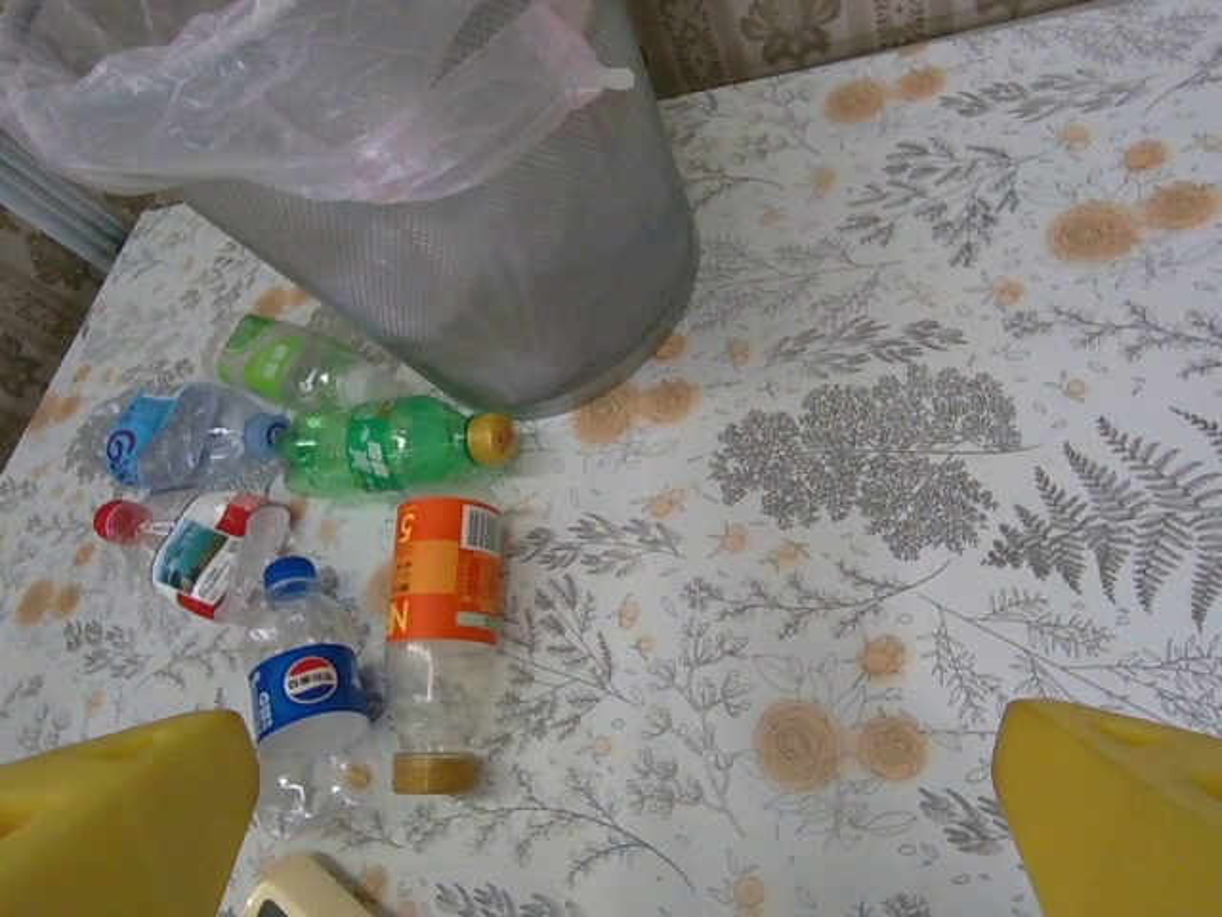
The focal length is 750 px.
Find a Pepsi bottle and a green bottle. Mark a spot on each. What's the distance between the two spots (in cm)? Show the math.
Pepsi bottle: at (298, 648), depth: about 40.4 cm
Green bottle: at (396, 444), depth: about 43.9 cm
Difference across the image: about 12.0 cm
Depth difference = 43.9 - 40.4 = 3.5 cm
Total distance = sqrt(difference across the image^2 + depth difference^2) = sqrt(12.0^2 + 3.5^2) = 12.5 cm
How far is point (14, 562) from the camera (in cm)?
63.3
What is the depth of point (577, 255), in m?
0.37
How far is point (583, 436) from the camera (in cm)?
46.0
